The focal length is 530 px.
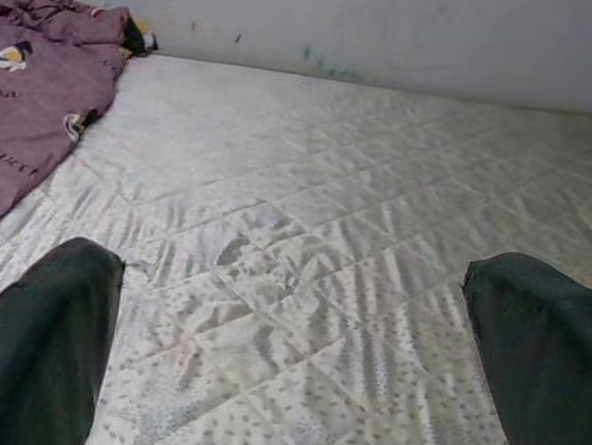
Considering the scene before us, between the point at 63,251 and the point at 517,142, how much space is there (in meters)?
1.304

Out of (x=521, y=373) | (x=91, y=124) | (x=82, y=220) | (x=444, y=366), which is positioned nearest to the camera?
(x=521, y=373)

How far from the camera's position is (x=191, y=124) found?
3.508 ft

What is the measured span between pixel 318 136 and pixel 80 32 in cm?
64.4

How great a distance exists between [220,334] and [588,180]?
2.950 ft

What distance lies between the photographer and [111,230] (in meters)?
0.738

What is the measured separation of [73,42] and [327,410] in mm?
1094

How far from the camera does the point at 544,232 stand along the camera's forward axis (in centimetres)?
93.6

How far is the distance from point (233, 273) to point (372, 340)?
201 mm

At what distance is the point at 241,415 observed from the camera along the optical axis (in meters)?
0.522

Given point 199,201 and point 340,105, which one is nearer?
point 199,201

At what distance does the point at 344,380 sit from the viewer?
584 mm

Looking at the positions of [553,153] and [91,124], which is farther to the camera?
[553,153]

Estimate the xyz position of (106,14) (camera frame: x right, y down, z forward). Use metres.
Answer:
(-0.464, -0.506, 1.276)

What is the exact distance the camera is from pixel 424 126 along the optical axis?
1254 mm

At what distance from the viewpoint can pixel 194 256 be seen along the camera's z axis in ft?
2.366

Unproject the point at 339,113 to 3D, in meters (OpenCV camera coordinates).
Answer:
(0.097, -0.250, 1.242)

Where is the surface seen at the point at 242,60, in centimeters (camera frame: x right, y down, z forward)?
(-14.6, -43.2, 142.4)

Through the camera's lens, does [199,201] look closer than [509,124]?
Yes

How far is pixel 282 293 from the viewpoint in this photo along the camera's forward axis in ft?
2.257

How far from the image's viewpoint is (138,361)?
556mm

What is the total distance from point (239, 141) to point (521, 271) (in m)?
0.968

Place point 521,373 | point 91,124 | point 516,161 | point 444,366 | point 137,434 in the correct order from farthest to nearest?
point 516,161, point 91,124, point 444,366, point 137,434, point 521,373
